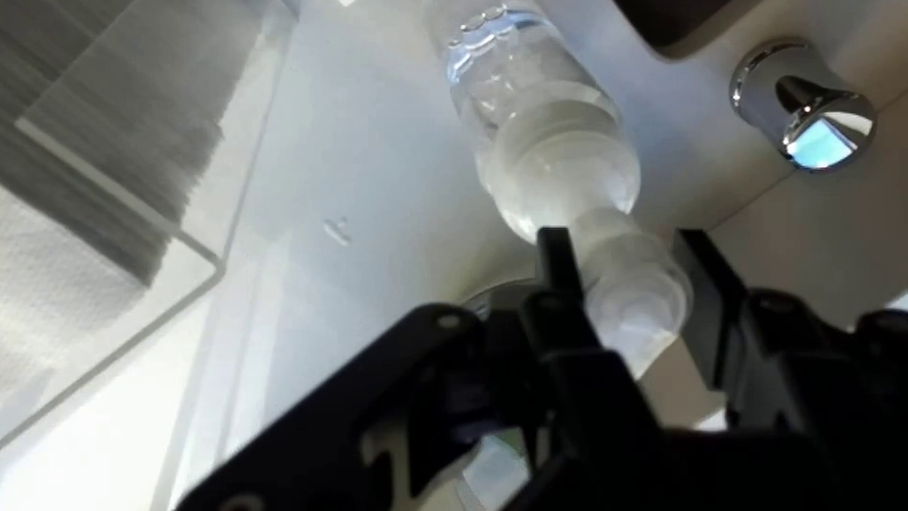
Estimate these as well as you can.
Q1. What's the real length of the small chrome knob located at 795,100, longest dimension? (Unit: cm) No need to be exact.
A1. It measures roughly 7 centimeters.

